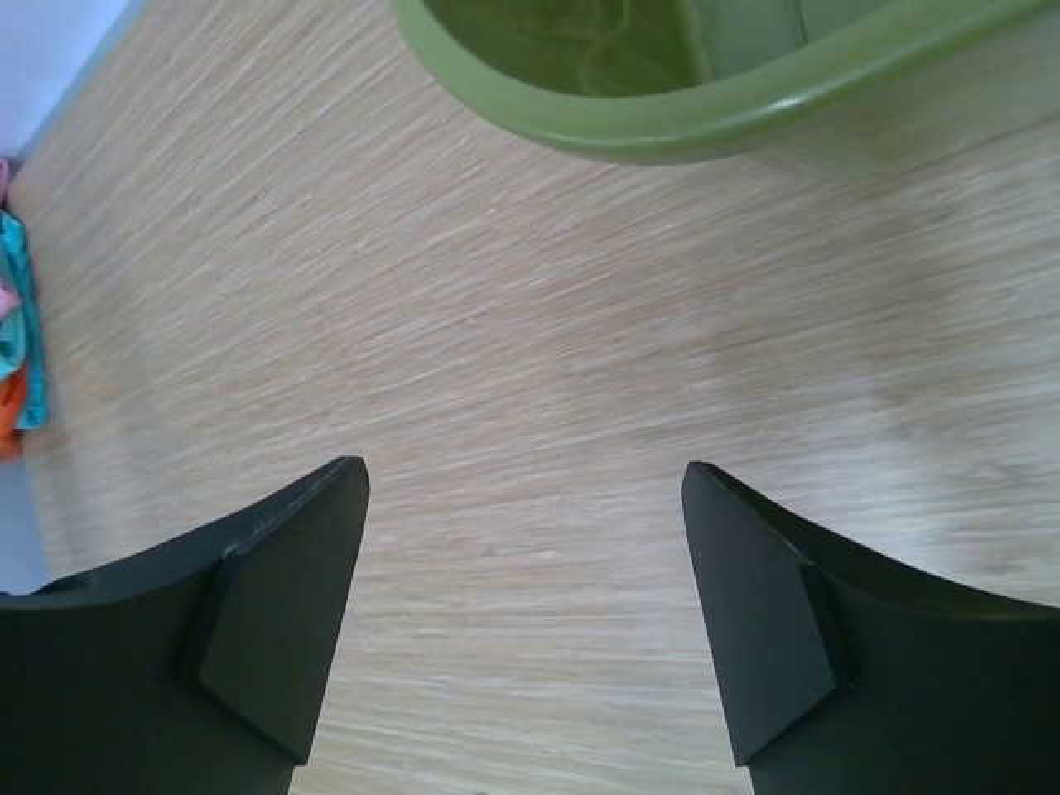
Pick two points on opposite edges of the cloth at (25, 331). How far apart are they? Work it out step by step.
Physical size ≈ 22.6 cm
Edge pixels: (15, 219), (34, 427)
Size in pixels = √((34 − 15)² + (427 − 219)²) = 209 px
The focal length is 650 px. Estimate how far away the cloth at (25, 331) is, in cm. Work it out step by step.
Distance = focal length × physical size ÷ size in pixels = 650 × 22.6 ÷ 209 = 70.3 cm
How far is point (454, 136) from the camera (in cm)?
33.9
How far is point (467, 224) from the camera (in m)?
0.341
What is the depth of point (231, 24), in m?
0.442
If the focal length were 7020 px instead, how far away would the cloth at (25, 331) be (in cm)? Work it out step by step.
Distance = focal length × physical size ÷ size in pixels = 7020 × 22.6 ÷ 209 = 759.1 cm
